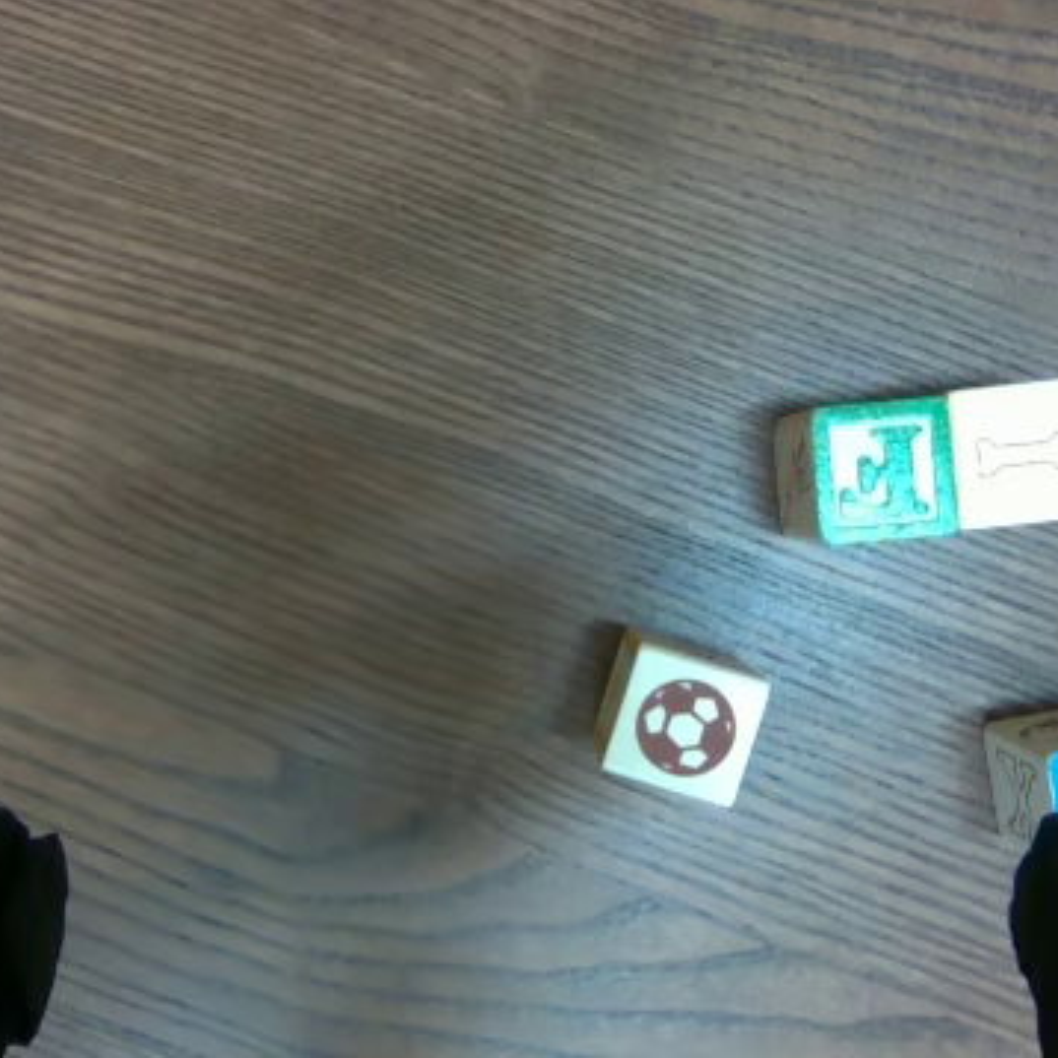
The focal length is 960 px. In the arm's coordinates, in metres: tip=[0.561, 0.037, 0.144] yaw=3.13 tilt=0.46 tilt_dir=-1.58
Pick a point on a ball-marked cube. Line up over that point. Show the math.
Ball-marked cube: pixel (681, 716)
Going straight down, the gripper lands at: (497, 663)
Gap right in the picture ~ 0.041 m
Gap up in the picture ~ -0.008 m
Picture right, in the arm's axes = (cos(yaw), sin(yaw)) = (cos(3.13), sin(3.13)) = (-1.000, 0.012)
Picture up, in the arm's axes = (-sin(yaw), cos(yaw)) = (-0.012, -1.000)
Move = gap right * picture right + gap up * picture up = 0.041 * (-1.000, 0.012) + (-0.008) * (-0.012, -1.000) = (-0.041, 0.008) m
Target = tip + move = (0.561, 0.037) + (-0.041, 0.008) = (0.520, 0.045) m
Length of the move = sqrt((-0.041)**2 + 0.008**2) = 0.042 m
Lined up before moving (within 0.02 m)? 0.042 >= 0.02, so no
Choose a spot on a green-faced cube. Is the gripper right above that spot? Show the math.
Green-faced cube: pixel (864, 453)
Going straight down, the gripper lands at: (497, 663)
Gap right in the picture ~ 0.079 m
Gap up in the picture ~ 0.051 m
Picture right, in the arm's axes = (cos(yaw), sin(yaw)) = (cos(3.13), sin(3.13)) = (-1.000, 0.012)
Picture up, in the arm's axes = (-sin(yaw), cos(yaw)) = (-0.012, -1.000)
Move = gap right * picture right + gap up * picture up = 0.079 * (-1.000, 0.012) + 0.051 * (-0.012, -1.000) = (-0.080, -0.050) m
Target = tip + move = (0.561, 0.037) + (-0.080, -0.050) = (0.481, -0.013) m
Length of the move = sqrt((-0.080)**2 + (-0.050)**2) = 0.094 m
Lined up (within 0.02 m)? 0.094 >= 0.02, so no
